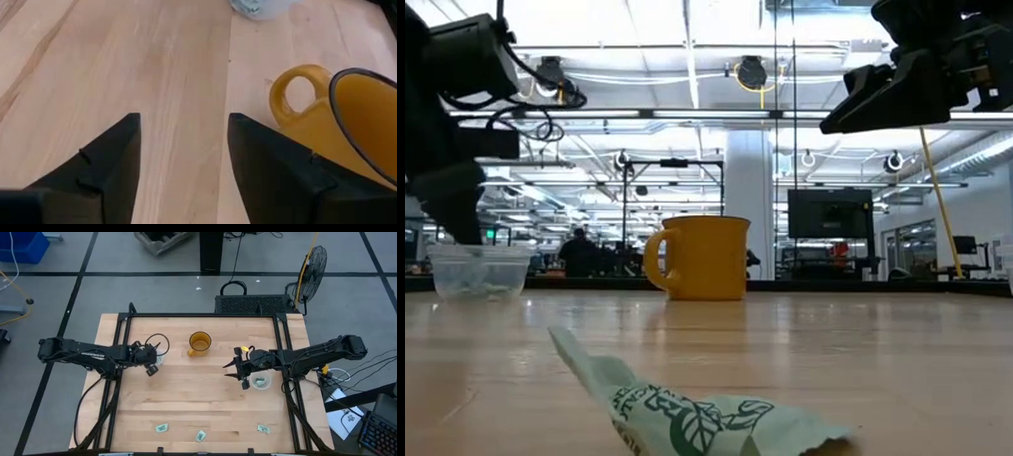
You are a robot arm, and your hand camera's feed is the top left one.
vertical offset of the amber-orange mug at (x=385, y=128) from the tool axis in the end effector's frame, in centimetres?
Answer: Down by 9.4 centimetres.
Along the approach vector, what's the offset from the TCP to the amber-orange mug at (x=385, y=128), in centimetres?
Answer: Approx. 15.3 centimetres.
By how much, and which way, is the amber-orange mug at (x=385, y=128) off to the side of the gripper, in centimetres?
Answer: Right by 20.2 centimetres.
